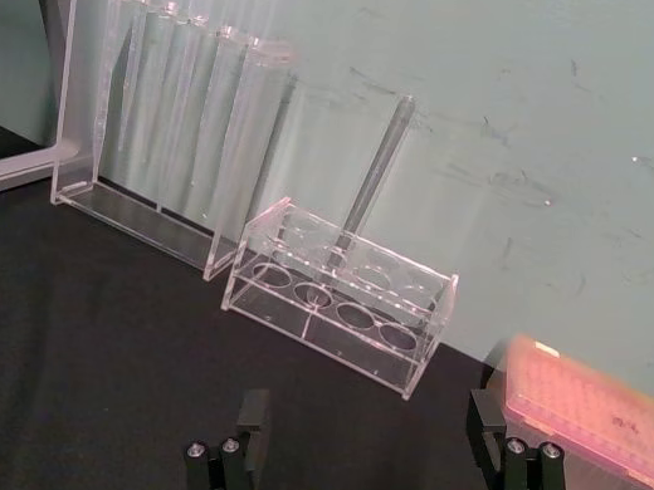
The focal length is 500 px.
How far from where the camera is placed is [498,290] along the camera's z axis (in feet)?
1.318

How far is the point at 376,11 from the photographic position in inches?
14.05

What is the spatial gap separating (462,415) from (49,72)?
0.474 m

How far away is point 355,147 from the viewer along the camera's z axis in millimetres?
399

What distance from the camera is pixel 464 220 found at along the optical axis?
0.390 meters

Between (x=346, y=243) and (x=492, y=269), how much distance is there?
121 millimetres

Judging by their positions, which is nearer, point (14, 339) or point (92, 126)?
point (14, 339)

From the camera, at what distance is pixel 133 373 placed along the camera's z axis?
0.295 m

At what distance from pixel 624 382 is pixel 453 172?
22.6 centimetres

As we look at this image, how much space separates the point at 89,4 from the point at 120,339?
241mm

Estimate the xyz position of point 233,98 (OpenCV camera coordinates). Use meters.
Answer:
(-0.077, -0.121, 0.411)

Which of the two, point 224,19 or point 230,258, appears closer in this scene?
point 224,19

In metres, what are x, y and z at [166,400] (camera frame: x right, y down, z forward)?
(-0.092, 0.089, 0.287)

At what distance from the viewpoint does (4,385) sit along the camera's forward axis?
0.858ft

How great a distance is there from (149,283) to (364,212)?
17.7cm

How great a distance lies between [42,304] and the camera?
31.8cm

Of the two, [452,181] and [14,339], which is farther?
[452,181]

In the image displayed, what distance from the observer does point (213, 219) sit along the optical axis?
46.7 cm

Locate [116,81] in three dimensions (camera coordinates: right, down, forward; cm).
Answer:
(-17.8, -13.9, 42.4)

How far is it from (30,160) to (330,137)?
26.3 centimetres

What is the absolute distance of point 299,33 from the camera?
0.381m
